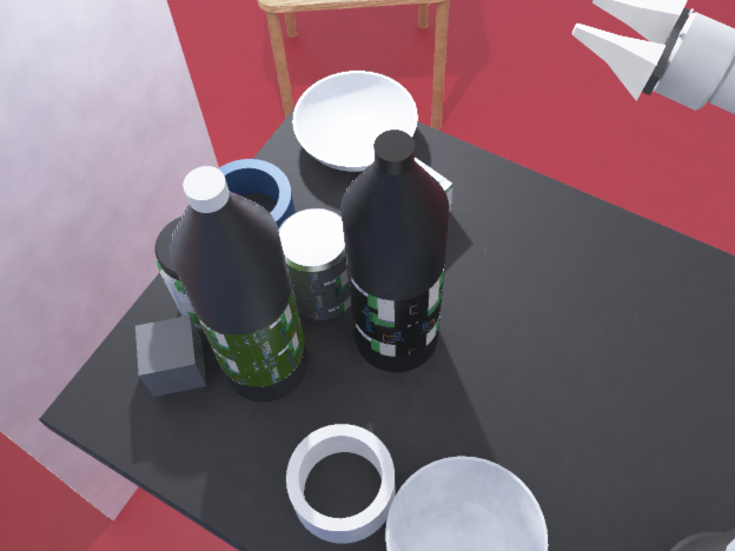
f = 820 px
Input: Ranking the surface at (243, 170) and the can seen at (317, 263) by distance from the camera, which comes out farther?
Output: The surface at (243, 170).
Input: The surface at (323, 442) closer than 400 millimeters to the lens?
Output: Nope.
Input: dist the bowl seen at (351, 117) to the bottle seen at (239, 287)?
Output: 438 millimeters.
